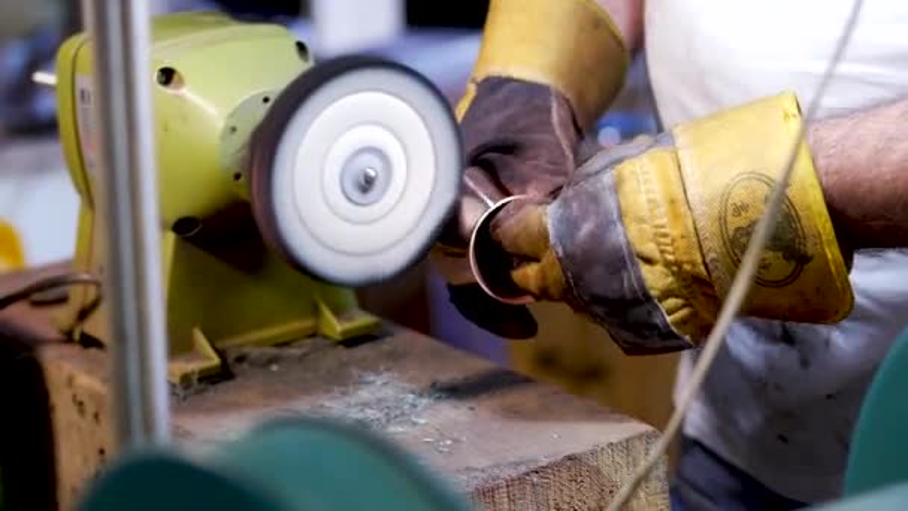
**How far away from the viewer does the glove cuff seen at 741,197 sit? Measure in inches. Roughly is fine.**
The depth is 50 inches.

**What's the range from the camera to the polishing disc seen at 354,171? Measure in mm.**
Somewhere near 1391 millimetres.

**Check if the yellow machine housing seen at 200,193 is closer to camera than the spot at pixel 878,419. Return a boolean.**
false

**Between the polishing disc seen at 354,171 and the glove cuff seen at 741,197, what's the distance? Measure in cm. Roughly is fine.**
Roughly 27 centimetres in a straight line.

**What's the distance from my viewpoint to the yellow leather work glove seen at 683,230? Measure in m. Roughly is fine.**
Somewhere near 1.29 metres.

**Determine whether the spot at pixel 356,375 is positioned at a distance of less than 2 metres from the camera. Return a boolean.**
true

